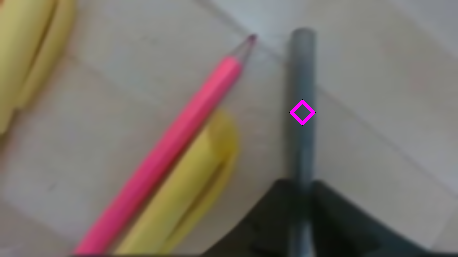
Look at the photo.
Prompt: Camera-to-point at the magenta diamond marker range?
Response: 103 mm

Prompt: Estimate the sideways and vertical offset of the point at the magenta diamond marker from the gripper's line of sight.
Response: right by 1 mm; up by 29 mm

